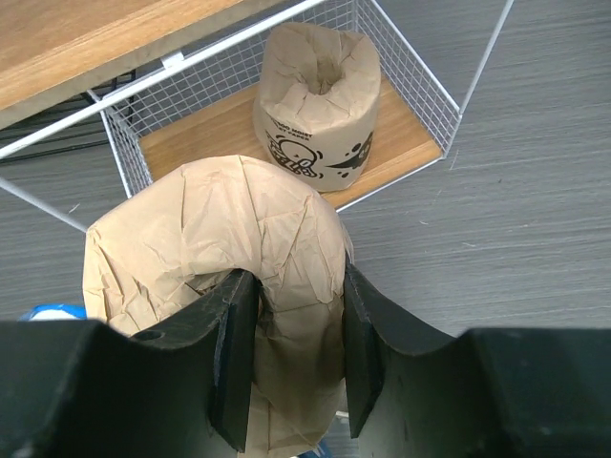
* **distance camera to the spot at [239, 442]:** 0.10 metres
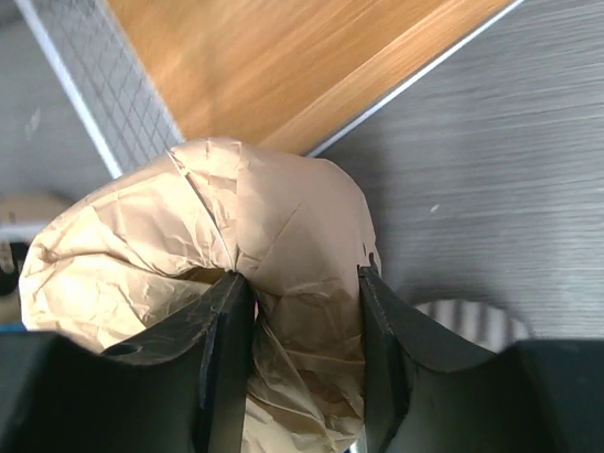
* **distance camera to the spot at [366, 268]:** 0.14 metres
